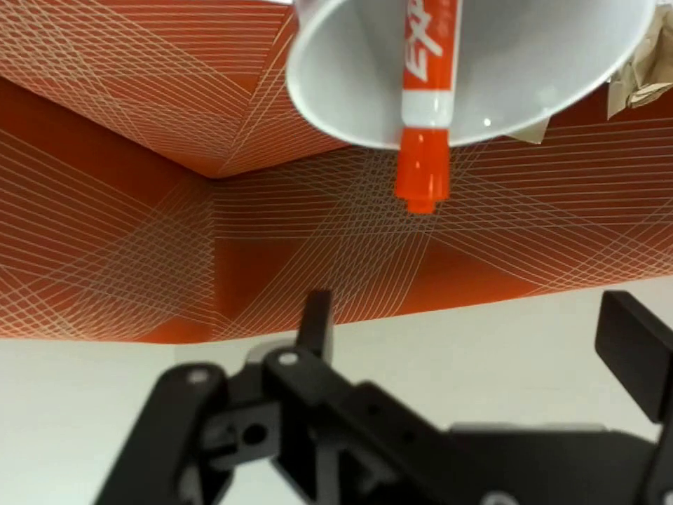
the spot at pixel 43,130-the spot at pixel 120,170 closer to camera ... The spot at pixel 43,130
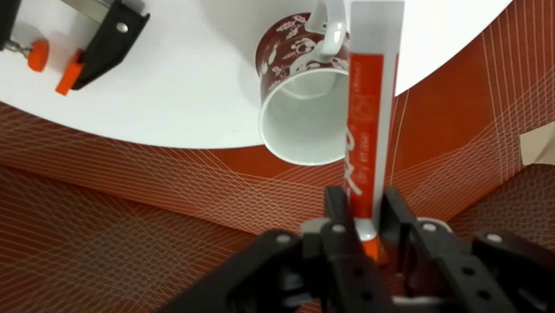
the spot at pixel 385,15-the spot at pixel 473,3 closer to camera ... The spot at pixel 385,15
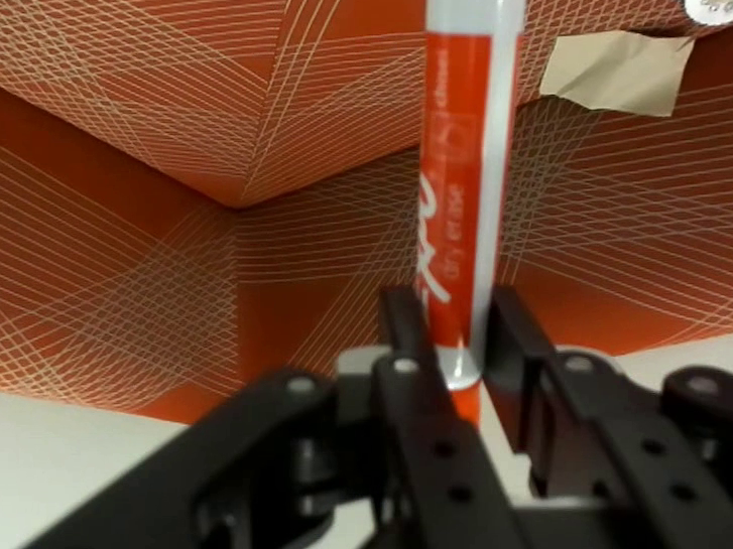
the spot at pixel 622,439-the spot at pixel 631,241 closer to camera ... The spot at pixel 622,439
